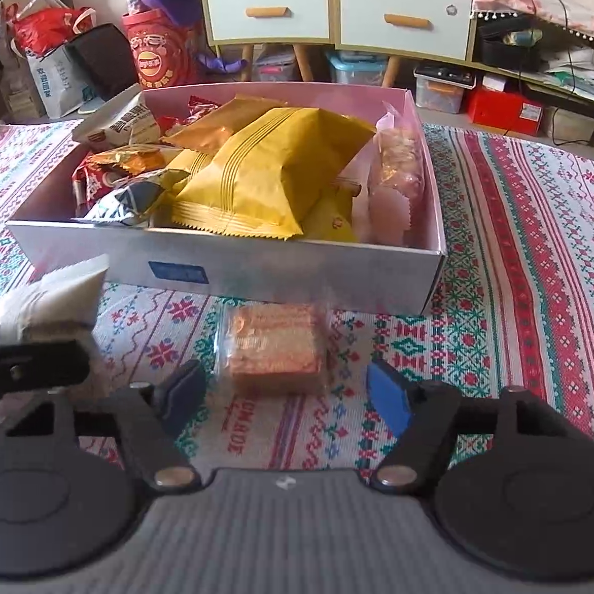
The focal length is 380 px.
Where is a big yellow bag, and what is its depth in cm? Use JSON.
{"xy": [266, 178], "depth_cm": 15.3}
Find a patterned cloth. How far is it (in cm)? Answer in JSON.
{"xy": [551, 299], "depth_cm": 18.3}
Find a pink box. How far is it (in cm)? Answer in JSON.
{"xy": [348, 276], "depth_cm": 16.8}
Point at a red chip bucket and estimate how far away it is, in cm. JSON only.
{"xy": [162, 45], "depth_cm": 106.7}
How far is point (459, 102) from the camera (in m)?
0.981
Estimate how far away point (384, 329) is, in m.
0.181
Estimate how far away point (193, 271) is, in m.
0.184
